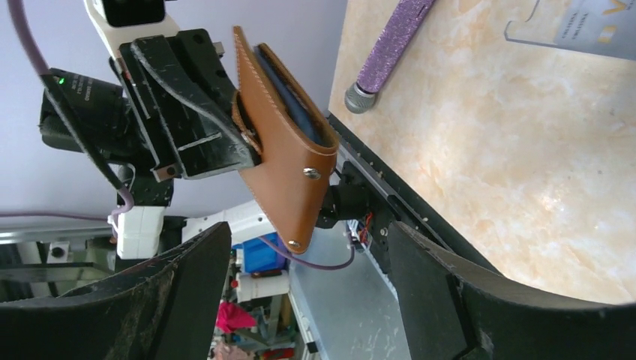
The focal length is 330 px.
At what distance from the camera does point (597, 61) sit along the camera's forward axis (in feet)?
0.826

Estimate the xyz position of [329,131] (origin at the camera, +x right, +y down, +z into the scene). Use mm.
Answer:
(4, -19, 121)

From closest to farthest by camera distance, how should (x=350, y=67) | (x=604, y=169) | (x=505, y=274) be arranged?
(x=604, y=169), (x=505, y=274), (x=350, y=67)

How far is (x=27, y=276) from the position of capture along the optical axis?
660 mm

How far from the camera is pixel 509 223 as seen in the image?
32.7cm

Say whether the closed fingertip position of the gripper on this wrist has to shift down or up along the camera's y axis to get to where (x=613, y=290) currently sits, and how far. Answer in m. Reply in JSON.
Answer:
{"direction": "down", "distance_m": 0.063}

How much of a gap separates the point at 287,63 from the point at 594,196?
0.611m

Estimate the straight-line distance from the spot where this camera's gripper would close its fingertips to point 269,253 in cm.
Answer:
91.2

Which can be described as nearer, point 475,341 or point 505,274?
point 475,341

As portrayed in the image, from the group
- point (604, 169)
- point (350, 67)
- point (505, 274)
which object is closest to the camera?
point (604, 169)

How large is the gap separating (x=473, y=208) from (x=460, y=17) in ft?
0.734

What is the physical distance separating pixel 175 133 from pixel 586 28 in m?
0.316

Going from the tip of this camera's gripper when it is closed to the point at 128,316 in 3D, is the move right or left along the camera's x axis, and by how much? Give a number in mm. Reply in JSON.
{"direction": "left", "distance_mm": 35}

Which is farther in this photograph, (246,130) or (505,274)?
(505,274)

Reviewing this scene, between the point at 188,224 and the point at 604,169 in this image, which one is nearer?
the point at 604,169

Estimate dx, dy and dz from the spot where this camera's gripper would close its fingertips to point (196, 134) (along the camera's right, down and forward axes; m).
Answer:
(-0.081, -0.054, 0.076)

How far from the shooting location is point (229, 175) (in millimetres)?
810

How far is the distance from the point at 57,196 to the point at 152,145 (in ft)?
2.183

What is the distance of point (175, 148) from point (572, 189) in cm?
31.7

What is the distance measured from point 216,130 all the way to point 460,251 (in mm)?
325

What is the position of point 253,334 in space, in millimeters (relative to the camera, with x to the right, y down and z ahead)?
(-716, 1669, 3548)

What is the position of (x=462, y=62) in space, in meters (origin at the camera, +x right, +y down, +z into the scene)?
(0.168, -0.139, 0.375)

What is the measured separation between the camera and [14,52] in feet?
1.809

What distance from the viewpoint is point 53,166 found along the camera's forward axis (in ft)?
2.190

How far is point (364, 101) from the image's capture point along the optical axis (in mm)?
531

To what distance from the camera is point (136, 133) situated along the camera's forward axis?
0.979ft

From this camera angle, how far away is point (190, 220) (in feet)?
1.835
